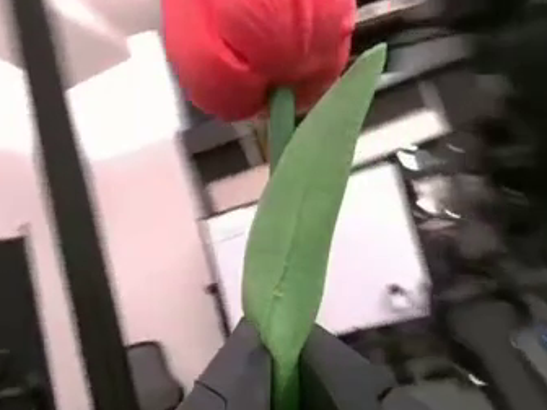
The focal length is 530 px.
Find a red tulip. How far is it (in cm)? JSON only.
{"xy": [258, 12], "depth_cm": 9.4}
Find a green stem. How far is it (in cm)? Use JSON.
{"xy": [284, 101], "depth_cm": 10.1}
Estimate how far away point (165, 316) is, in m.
3.55
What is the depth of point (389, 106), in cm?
328.9
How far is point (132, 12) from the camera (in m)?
3.55
